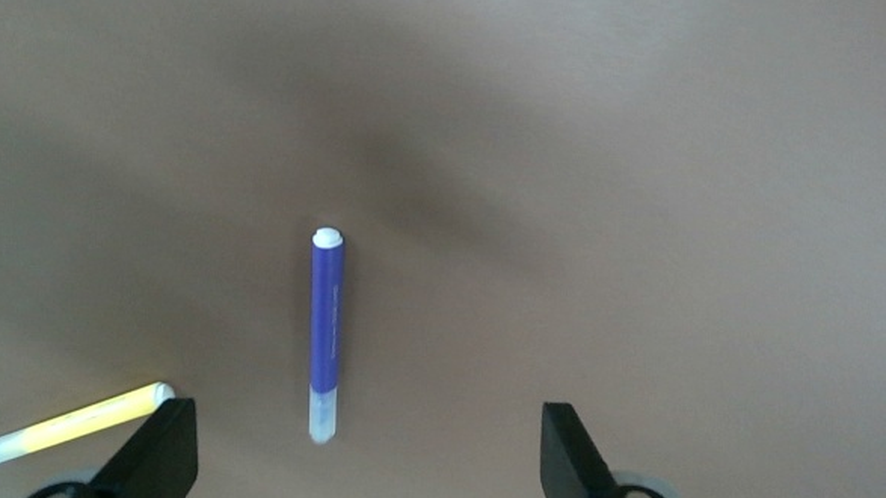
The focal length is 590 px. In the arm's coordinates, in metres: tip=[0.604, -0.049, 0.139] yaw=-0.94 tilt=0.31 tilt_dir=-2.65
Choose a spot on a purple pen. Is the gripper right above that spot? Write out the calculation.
Purple pen: pixel (326, 332)
Spot straight below the gripper: (398, 207)
Offset right in the image ≈ -0.041 m
Offset up in the image ≈ -0.069 m
Image right, in the arm's axes = (cos(yaw), sin(yaw)) = (cos(-0.94), sin(-0.94)) = (0.590, -0.808)
Image up, in the arm's axes = (-sin(yaw), cos(yaw)) = (0.808, 0.590)
Move = offset right * image right + offset up * image up = -0.041 * (0.590, -0.808) + (-0.069) * (0.808, 0.590) = (-0.080, -0.008) m
Target = tip + move = (0.604, -0.049) + (-0.080, -0.008) = (0.524, -0.057) m
Length of the move = sqrt((-0.080)^2 + (-0.008)^2) = 0.080 m
Lined up (within 0.02 m)? 0.080 >= 0.02, so no
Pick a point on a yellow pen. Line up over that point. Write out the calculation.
Yellow pen: pixel (71, 424)
Spot straight below the gripper: (398, 207)
Offset right in the image ≈ -0.197 m
Offset up in the image ≈ -0.134 m
Image right, in the arm's axes = (cos(yaw), sin(yaw)) = (cos(-0.94), sin(-0.94)) = (0.590, -0.808)
Image up, in the arm's axes = (-sin(yaw), cos(yaw)) = (0.808, 0.590)
Move = offset right * image right + offset up * image up = -0.197 * (0.590, -0.808) + (-0.134) * (0.808, 0.590) = (-0.225, 0.080) m
Target = tip + move = (0.604, -0.049) + (-0.225, 0.080) = (0.379, 0.031) m
Length of the move = sqrt((-0.225)^2 + 0.080^2) = 0.239 m
Lined up before the move (within 0.02 m)? 0.239 >= 0.02, so no
